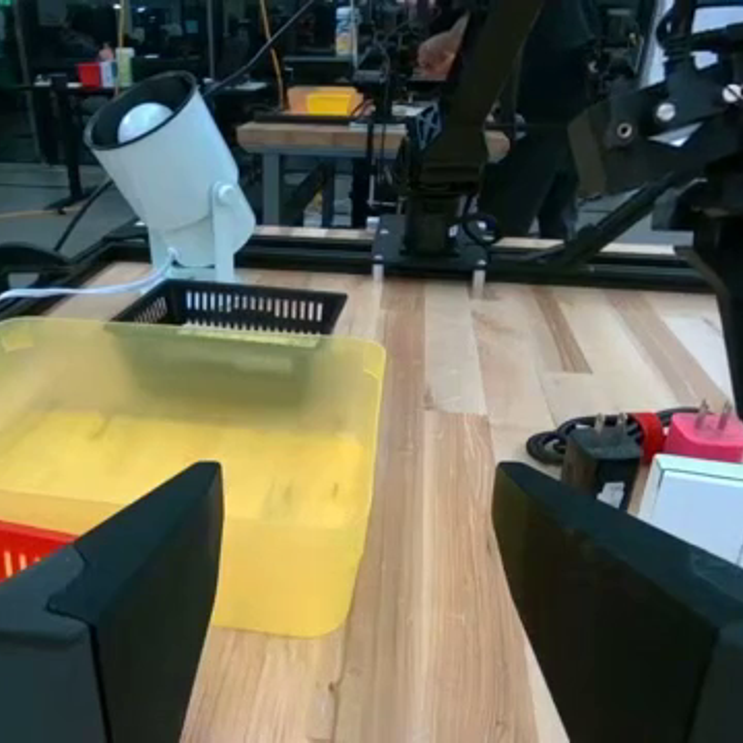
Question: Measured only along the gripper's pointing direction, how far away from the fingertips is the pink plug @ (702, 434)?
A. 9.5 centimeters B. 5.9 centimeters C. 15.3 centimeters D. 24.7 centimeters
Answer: D

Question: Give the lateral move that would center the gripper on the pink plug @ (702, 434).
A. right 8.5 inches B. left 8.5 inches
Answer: A

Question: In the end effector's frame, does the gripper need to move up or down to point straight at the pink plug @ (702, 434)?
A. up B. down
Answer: B

